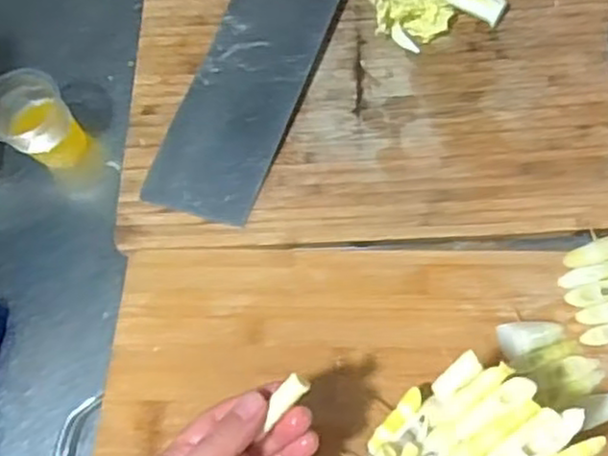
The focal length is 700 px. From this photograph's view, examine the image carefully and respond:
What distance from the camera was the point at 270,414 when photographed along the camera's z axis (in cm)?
37.1

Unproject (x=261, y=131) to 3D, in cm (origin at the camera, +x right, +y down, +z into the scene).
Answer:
(-3.2, -7.6, 55.5)

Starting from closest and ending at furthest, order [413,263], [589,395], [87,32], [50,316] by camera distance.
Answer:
[589,395] < [413,263] < [50,316] < [87,32]

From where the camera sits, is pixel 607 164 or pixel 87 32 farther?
pixel 87 32

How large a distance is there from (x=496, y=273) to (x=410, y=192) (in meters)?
0.089

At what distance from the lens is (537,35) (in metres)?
0.559

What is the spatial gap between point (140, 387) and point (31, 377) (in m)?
0.102

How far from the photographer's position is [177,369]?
19.54 inches

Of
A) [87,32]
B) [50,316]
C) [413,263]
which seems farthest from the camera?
[87,32]

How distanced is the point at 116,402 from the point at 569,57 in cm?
42.7

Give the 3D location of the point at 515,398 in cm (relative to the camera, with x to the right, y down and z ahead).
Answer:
(11.0, 8.9, 35.7)

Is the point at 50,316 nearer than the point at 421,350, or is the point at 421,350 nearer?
the point at 421,350

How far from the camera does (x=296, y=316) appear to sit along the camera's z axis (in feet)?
1.637

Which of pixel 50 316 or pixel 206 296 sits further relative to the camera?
pixel 50 316

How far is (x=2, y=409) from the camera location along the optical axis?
537mm

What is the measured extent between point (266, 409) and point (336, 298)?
14.1 centimetres

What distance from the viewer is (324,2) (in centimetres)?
58.6

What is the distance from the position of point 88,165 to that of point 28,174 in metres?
0.059

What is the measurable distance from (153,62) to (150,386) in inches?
10.64

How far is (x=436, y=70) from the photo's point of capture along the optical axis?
0.562 metres

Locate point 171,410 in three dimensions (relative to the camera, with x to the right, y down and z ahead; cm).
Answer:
(-8.7, 12.2, 48.7)

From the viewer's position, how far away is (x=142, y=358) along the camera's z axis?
19.80 inches

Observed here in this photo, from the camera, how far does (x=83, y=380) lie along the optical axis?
53.8 cm
